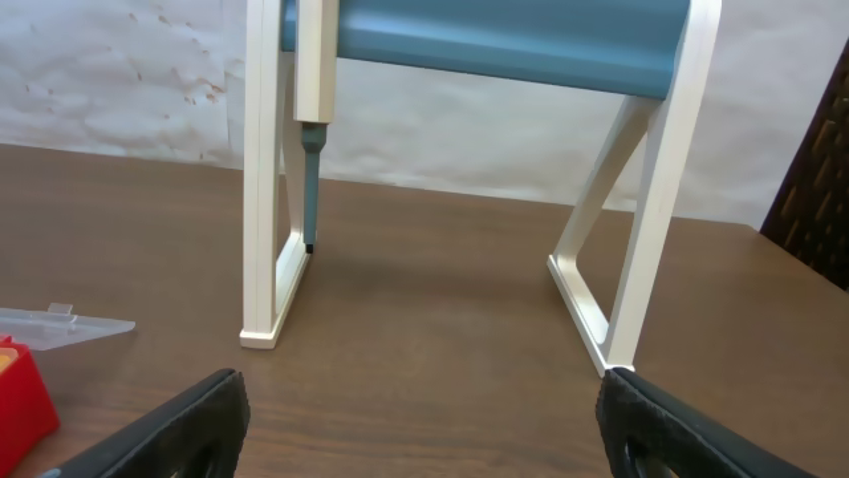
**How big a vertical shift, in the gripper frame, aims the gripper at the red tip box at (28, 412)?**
11.9 cm down

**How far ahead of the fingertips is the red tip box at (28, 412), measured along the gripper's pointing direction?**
8.6 cm

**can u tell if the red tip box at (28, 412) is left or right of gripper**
left

